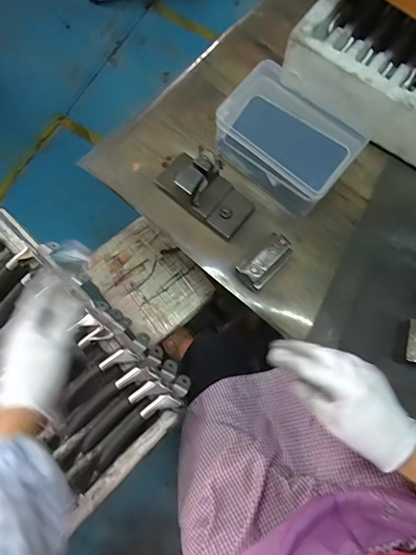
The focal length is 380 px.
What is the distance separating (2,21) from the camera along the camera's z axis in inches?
64.99

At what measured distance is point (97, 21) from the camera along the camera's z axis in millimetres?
1723

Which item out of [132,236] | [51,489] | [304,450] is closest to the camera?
[51,489]

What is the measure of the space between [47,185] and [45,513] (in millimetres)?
1212

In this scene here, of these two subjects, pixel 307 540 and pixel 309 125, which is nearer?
pixel 307 540

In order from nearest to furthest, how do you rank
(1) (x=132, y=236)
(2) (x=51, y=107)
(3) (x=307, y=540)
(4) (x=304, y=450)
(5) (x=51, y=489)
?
(5) (x=51, y=489)
(3) (x=307, y=540)
(4) (x=304, y=450)
(1) (x=132, y=236)
(2) (x=51, y=107)

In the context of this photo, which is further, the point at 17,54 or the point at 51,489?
the point at 17,54

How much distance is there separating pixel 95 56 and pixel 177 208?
1.430 meters

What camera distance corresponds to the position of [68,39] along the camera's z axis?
5.731 ft

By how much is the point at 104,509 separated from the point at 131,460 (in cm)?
80.0

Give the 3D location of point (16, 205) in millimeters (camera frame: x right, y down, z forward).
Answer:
(-670, -254, 1330)

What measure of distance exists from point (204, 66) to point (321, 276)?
38.4 cm

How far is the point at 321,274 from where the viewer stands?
0.518 m

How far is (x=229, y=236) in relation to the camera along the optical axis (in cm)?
51.4

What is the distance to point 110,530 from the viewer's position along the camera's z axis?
3.762 ft

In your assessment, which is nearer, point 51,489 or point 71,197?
point 51,489

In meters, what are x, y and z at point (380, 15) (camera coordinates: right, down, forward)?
(0.249, -0.378, 0.544)

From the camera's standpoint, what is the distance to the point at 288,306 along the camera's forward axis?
1.702 ft

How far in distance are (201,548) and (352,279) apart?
15.88 inches

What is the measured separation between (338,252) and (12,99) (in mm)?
1576

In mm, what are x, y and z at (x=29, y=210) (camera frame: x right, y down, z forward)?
(-630, -235, 1339)

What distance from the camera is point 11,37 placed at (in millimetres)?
1677

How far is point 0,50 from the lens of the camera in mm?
1665
